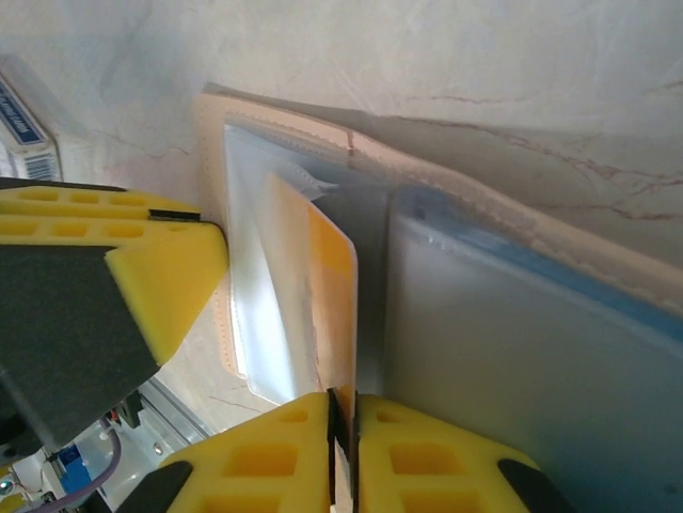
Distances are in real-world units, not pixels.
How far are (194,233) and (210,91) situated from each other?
0.040m

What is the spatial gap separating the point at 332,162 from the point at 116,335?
0.226 feet

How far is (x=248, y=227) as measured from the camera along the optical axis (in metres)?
0.123

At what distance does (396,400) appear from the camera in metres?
0.091

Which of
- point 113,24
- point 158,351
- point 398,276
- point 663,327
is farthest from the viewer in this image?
point 113,24

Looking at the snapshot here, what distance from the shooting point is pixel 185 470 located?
61 millimetres

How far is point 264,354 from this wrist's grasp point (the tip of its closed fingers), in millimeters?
56

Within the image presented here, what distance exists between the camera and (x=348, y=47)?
0.083 metres

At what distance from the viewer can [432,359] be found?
0.262 ft

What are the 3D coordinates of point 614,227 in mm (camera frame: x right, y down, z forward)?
(43, -5, 64)

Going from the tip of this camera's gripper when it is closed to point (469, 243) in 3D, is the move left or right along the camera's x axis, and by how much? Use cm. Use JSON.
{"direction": "right", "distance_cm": 2.0}

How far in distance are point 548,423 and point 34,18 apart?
0.777ft

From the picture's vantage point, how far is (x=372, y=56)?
8.0 cm

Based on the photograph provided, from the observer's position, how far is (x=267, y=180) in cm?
10.9

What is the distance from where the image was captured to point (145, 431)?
32.6 centimetres

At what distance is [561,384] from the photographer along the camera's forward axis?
0.064 m

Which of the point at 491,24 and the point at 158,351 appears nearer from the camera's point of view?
the point at 491,24

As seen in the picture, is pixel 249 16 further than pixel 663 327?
Yes

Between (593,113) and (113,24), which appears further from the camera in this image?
(113,24)

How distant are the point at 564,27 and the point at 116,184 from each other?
18.3 centimetres

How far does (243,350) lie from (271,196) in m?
0.070

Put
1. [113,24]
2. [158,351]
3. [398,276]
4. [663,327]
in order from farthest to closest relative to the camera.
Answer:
[113,24]
[158,351]
[398,276]
[663,327]

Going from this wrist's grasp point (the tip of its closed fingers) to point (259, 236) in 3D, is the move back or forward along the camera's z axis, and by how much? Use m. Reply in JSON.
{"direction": "forward", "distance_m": 0.027}

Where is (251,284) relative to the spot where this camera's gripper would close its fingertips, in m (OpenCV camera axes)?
(-0.028, -0.027, 0.039)

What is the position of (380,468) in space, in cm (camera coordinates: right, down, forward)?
(0.6, 3.1, 6.1)

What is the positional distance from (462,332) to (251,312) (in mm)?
82

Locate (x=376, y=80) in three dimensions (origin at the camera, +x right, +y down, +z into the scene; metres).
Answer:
(0.008, -0.035, 0.082)
